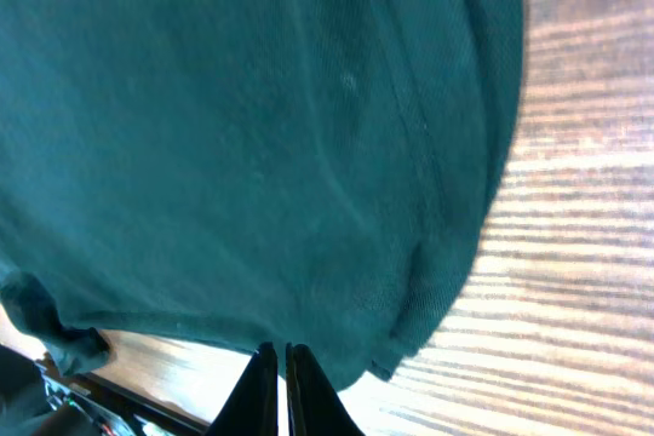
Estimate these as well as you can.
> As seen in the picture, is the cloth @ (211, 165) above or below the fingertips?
Above
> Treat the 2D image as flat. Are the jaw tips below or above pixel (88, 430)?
Above
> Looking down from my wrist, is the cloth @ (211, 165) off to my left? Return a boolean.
True
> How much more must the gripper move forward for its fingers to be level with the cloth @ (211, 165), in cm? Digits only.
8.2
